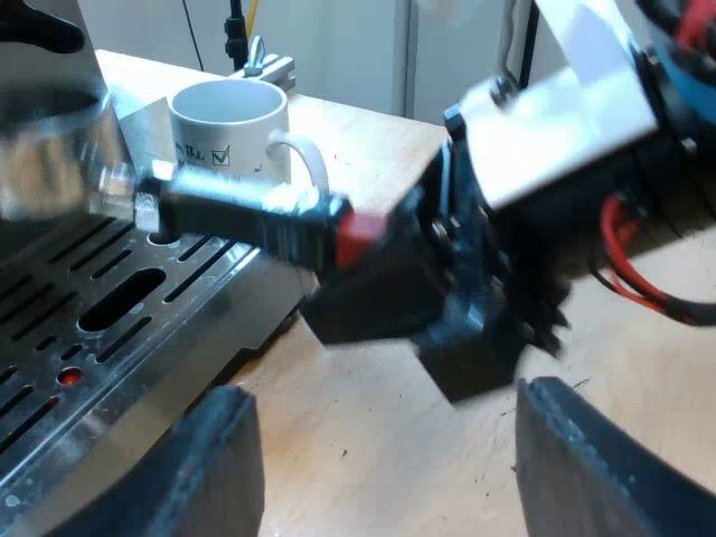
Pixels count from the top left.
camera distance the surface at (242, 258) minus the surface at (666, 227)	0.190 metres
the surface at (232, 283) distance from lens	0.366 metres
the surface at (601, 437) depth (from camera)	0.093 metres
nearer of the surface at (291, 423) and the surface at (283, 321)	the surface at (291, 423)
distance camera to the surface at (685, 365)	0.403 metres
